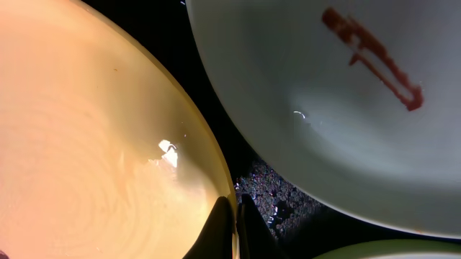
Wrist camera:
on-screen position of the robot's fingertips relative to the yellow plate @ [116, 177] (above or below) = below
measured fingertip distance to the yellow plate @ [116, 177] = 51 mm
